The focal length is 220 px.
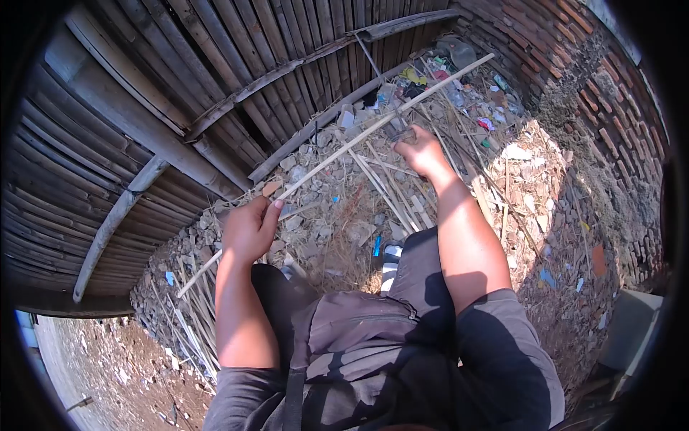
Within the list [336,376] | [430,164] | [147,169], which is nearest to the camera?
[336,376]

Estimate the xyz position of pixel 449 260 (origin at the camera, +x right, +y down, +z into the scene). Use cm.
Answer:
(17.4, 7.8, 32.0)

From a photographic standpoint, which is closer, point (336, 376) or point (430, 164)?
point (336, 376)

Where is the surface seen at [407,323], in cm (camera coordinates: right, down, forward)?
(11.2, 18.9, 33.0)

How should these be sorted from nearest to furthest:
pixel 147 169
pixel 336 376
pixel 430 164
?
pixel 336 376 < pixel 430 164 < pixel 147 169

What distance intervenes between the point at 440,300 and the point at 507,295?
135 mm

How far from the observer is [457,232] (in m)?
0.317

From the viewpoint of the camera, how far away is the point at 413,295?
0.384 meters

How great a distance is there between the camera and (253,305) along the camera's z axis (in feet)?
1.007

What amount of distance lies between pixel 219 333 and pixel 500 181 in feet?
3.523

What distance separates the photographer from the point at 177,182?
1.875 ft

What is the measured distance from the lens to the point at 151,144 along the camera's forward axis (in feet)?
1.277

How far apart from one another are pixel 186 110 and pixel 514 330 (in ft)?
2.559

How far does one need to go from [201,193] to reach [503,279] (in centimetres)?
88.2

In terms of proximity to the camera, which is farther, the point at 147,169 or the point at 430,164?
the point at 147,169

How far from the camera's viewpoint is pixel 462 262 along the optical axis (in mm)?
300

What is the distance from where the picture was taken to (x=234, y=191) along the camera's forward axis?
732 mm

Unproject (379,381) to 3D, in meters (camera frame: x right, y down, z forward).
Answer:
(0.051, 0.225, 0.227)

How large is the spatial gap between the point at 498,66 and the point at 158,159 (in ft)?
5.264

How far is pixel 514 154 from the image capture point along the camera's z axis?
2.538 feet

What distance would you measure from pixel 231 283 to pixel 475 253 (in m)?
0.372

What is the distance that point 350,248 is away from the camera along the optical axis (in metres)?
0.751
